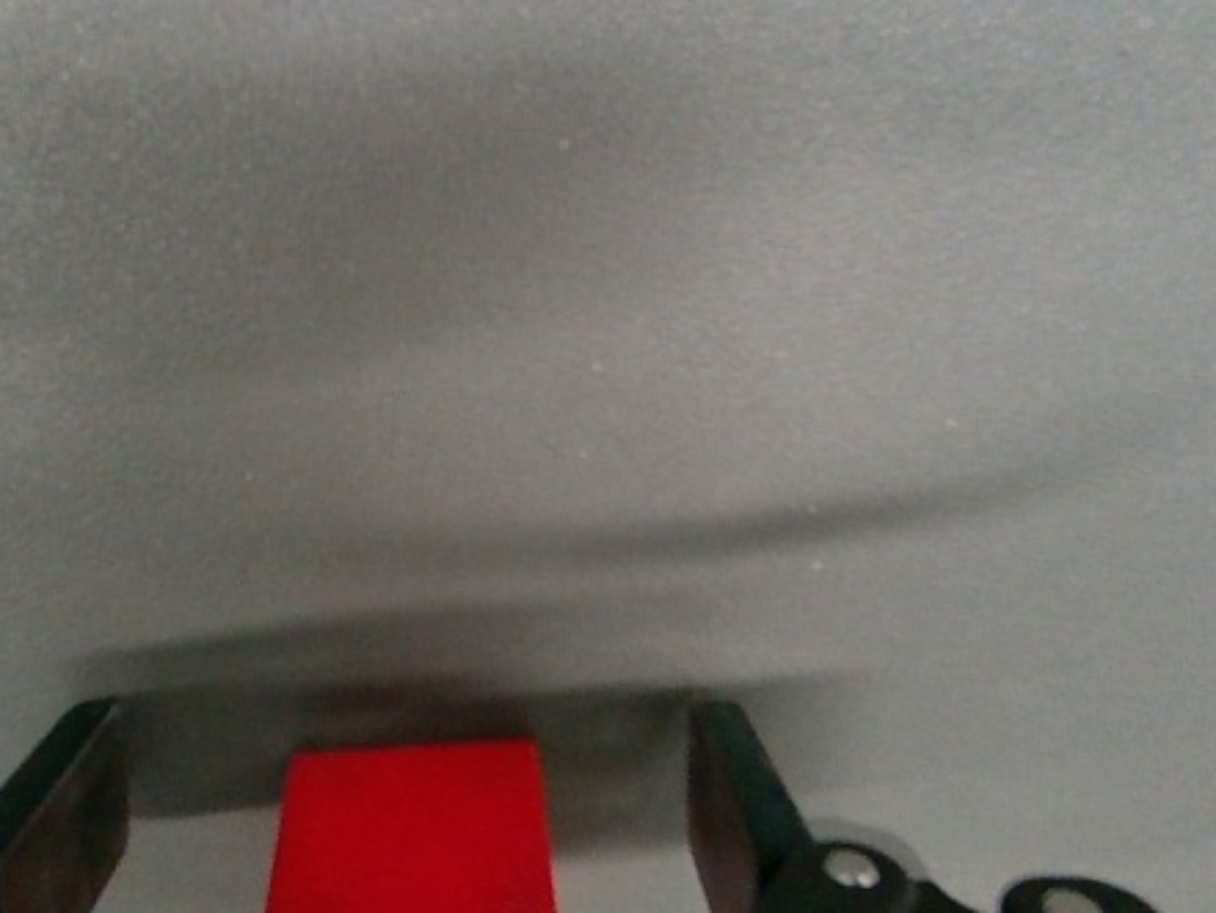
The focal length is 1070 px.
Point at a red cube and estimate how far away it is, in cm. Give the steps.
Position in the image: (409, 906)
Edge pixels: (271, 885), (550, 885)
Size in the image = 550 - 271 = 279 px
Physical size: about 3.3 cm
Distance = focal length * physical size / size in the image = 1070 * 3.3 / 279 = 12.7 cm
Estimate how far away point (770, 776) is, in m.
0.127
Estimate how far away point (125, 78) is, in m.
0.114
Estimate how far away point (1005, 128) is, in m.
0.119
